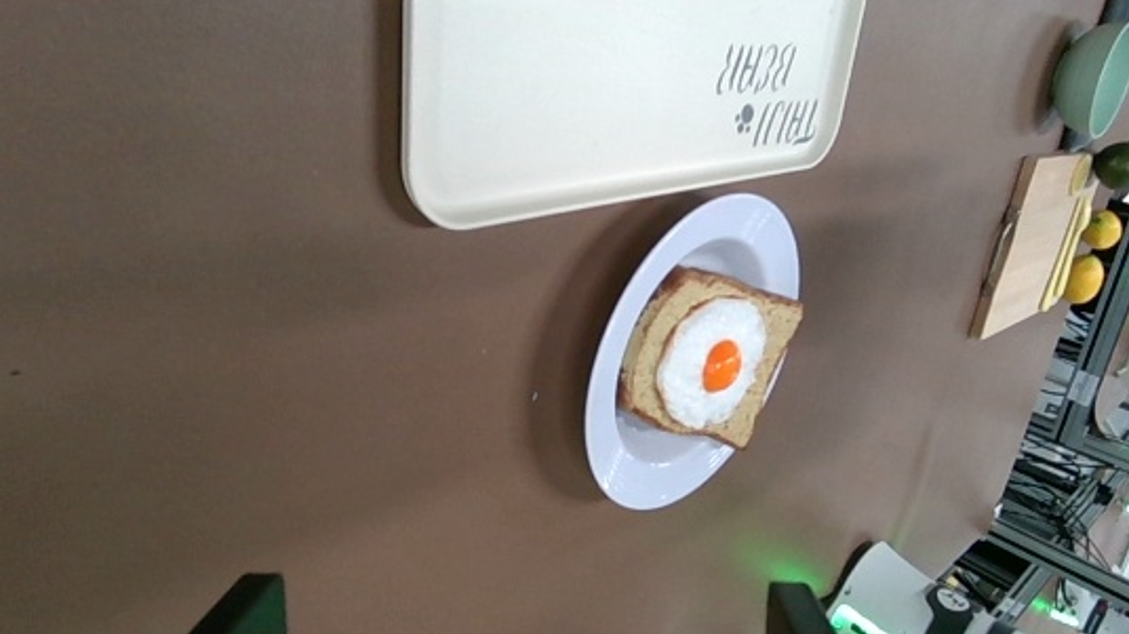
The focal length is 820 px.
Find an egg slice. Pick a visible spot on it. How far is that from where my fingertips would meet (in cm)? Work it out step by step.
Where the fingertips would meet: at (528, 623), depth ≈ 16.4 cm
Egg slice: at (710, 359), depth ≈ 52.7 cm
Forward = object depth - fingertip depth = 52.7 - 16.4 = 36.3 cm
Right of the fingertips ≈ 9.5 cm
Down from the fingertips ≈ -3.4 cm
Distance = √(forward² + right² + down²) = √(36.3² + 9.5² + (-3.4)²) = 37.7 cm
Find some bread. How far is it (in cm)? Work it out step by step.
Location: (687, 289)
Edges: (674, 431), (734, 280)
Size in pixels = √((734 - 674)² + (431 - 280)²) = 162 px
Physical size ≈ 10.6 cm
Depth = focal length × physical size / size in pixels = 820 × 10.6 / 162 = 53.7 cm
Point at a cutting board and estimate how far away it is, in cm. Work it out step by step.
Location: (1052, 184)
Edges: (1005, 326), (1066, 153)
Size in pixels = √((1066 - 1005)² + (326 - 153)²) = 183 px
Physical size ≈ 23.6 cm
Depth = focal length × physical size / size in pixels = 820 × 23.6 / 183 = 105.7 cm
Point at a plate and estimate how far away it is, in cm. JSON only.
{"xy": [738, 236], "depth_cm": 52.6}
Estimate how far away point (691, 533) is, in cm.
68.1
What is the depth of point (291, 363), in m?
0.357
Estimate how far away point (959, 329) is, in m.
1.018
